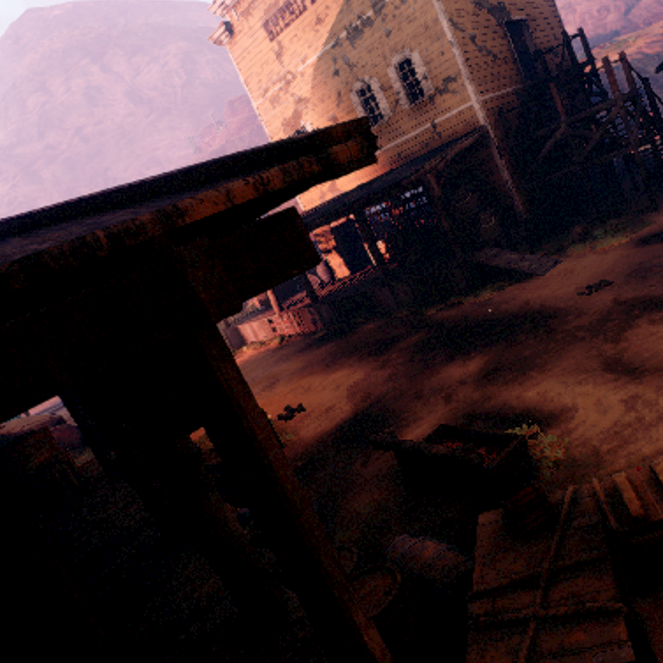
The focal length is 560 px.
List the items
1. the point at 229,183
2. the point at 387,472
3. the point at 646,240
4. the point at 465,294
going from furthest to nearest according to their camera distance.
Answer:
1. the point at 465,294
2. the point at 646,240
3. the point at 387,472
4. the point at 229,183

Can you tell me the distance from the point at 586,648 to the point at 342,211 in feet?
49.0

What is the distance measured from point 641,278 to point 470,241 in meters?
6.55

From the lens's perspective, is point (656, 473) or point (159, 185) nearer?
point (159, 185)

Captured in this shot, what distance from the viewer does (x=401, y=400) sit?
10442 mm

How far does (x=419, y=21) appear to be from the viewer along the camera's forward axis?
16702 mm

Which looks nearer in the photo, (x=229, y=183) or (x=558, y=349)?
(x=229, y=183)

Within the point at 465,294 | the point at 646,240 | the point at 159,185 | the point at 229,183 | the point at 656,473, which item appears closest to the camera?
the point at 229,183

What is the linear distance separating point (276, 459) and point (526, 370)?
7.67 metres

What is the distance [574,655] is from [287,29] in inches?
868

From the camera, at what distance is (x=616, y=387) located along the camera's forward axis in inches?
280

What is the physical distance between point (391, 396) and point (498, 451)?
4.45 metres

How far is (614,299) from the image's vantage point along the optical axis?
10004 mm

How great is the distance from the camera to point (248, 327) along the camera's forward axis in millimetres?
24538

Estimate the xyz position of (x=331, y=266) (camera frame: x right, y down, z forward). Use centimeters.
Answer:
(12, -293, 2508)

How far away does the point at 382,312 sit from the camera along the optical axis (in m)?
18.1

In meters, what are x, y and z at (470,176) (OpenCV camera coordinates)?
(4.63, -5.15, 17.93)

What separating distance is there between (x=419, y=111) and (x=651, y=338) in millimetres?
12901

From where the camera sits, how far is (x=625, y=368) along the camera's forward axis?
293 inches

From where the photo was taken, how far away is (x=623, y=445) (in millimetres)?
5882

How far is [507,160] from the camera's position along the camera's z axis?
56.2 feet

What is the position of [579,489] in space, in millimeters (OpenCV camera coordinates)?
(1974, 1253, 4293)

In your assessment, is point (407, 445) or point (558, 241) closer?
point (407, 445)
